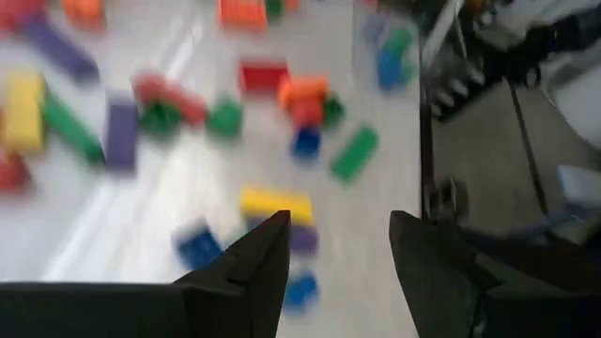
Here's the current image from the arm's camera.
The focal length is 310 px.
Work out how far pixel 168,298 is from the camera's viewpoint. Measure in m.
0.036 metres
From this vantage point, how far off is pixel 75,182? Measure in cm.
26.8 centimetres
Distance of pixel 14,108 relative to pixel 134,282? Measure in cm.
18.4 centimetres
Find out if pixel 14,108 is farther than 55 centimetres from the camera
No
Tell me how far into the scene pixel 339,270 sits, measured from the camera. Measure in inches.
12.9 inches
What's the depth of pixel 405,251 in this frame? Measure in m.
0.089 metres
